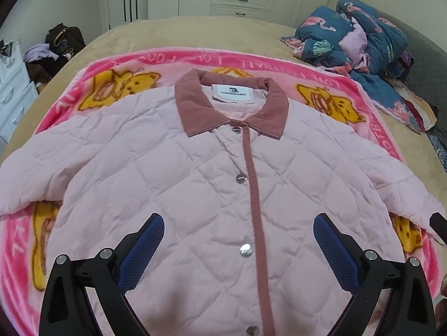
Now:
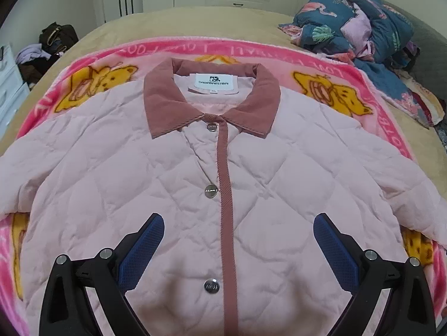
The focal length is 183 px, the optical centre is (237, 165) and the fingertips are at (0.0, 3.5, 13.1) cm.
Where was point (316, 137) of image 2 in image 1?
[318, 140]
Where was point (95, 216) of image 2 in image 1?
[140, 199]
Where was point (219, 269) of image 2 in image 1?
[252, 236]
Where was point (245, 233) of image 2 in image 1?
[269, 209]
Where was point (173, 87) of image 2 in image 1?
[202, 95]
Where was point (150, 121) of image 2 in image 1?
[184, 122]
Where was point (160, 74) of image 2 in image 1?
[189, 83]
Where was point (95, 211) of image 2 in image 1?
[139, 195]
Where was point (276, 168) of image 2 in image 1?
[289, 162]
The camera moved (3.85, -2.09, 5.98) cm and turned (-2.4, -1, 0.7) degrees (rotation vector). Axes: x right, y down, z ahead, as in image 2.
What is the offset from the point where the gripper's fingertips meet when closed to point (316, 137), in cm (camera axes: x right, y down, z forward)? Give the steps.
Same point in image 1: (318, 140)
Lens distortion: small
Without the rotation = (318, 140) rotated by (2.4, 1, -0.7) degrees = (322, 131)
Parallax in x = 322 - 316 = 6 px, too small to triangulate
Depth by eye ≈ 25.6 cm
Right of the camera ≈ 11.9 cm
Down from the camera ≈ -4.2 cm
Offset = (right, down, depth) - fingertips = (11.9, -4.2, 25.6) - (0.0, 3.5, 13.1) = (11.9, -7.7, 12.5) cm
If I closed now, would that point be between the fingertips? no
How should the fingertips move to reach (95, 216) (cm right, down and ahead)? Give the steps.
Same point in image 1: (140, 199)
Lens distortion: too large to triangulate
Depth by eye ≈ 15.4 cm
Right of the camera ≈ -16.0 cm
Down from the camera ≈ 5.7 cm
Offset = (right, down, depth) - fingertips = (-16.0, 5.7, 15.4) - (0.0, 3.5, 13.1) = (-16.0, 2.2, 2.3) cm
If I closed now, would that point be between the fingertips? no
